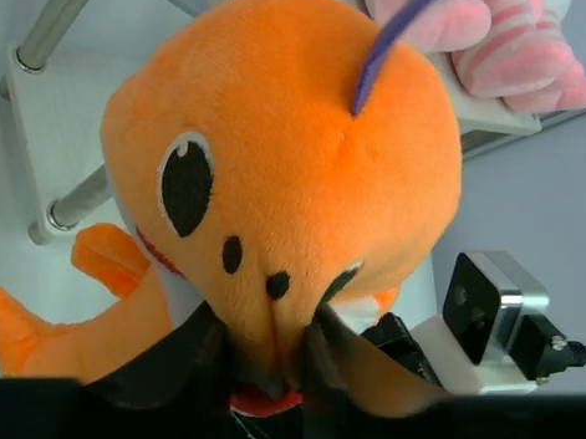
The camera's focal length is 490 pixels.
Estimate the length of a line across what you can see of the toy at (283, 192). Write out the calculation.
Physical size ≈ 9.4 cm
Opposite edges: (122, 87), (408, 274)
Size in the image = √((408 - 122)² + (274 - 87)²) = 342 px
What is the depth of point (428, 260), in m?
1.035
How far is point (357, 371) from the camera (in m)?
0.081
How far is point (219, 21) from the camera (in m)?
0.119
